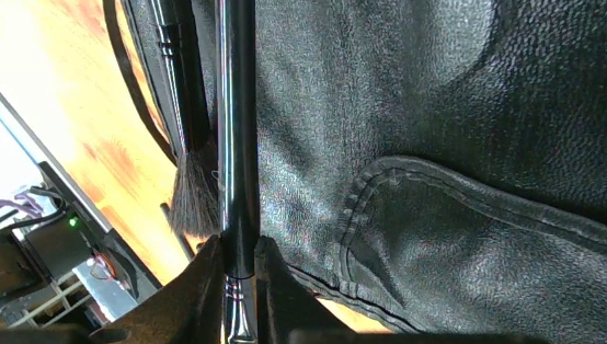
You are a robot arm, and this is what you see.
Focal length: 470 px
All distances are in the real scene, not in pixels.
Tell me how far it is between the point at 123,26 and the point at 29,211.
18.3 inches
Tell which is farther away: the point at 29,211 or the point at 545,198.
The point at 29,211
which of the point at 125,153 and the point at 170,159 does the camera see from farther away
The point at 125,153
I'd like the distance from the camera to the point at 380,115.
4.8 inches
